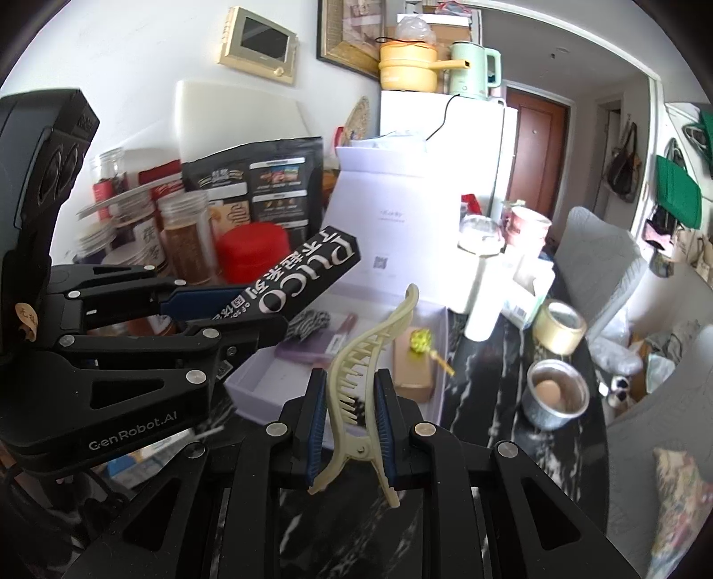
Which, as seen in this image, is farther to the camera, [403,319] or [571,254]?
[571,254]

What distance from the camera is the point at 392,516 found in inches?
7.97

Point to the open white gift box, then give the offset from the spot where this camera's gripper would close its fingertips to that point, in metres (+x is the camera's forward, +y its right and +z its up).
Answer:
(401, 223), offset (0.289, 0.080, 0.165)

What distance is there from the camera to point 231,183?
373 mm

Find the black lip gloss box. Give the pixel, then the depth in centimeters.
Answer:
(303,276), 14.6 centimeters

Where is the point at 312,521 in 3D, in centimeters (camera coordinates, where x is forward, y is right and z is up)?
(19.7, -3.6, -20.4)

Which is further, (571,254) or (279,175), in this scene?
(571,254)

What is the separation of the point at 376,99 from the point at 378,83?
0.091 m

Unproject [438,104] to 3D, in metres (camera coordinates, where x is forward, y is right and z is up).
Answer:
(0.738, 0.307, 0.697)

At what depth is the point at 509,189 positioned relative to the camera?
3007mm

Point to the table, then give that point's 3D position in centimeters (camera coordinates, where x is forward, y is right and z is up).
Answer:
(490, 401), at (30.9, 18.3, -12.7)

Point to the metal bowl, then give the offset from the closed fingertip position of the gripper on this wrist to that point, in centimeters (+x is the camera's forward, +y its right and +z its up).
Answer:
(555, 394), offset (13.7, 26.2, -8.0)

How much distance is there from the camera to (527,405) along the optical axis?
27.3 cm

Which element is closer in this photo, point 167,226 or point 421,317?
point 167,226

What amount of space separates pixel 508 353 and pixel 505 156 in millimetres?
773

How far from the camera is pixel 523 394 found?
0.979ft

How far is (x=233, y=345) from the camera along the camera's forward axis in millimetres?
111

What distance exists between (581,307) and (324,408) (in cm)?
68.3

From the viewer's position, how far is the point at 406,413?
8.8cm

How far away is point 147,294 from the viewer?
113 millimetres

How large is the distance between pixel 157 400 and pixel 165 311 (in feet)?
0.234
